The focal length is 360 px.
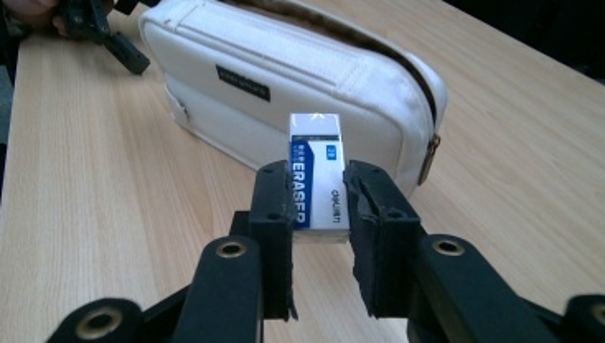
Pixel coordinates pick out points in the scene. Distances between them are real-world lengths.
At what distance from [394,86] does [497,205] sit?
0.150 meters

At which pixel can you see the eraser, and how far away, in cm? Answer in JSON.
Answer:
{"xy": [315, 183], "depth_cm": 10.5}

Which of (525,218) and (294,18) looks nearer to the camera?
(294,18)

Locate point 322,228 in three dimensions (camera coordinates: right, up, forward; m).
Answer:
(0.005, -0.015, 0.094)

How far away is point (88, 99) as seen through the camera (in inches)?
12.46

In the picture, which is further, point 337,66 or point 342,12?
point 342,12

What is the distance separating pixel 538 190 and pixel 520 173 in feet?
0.062

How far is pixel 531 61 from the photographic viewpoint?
45.6cm

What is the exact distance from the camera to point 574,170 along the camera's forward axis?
1.029 ft

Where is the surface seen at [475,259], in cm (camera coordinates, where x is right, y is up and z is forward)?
(3.2, -1.6, 6.7)

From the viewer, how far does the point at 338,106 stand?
0.186 metres

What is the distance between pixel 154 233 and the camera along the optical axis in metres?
0.227

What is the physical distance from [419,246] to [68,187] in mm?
255

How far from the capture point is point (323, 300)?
20.8cm

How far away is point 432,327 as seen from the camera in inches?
2.75

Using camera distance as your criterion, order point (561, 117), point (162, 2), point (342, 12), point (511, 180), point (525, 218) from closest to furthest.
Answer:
1. point (162, 2)
2. point (525, 218)
3. point (511, 180)
4. point (561, 117)
5. point (342, 12)

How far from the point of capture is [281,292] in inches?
3.04

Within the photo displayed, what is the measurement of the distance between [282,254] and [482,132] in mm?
320
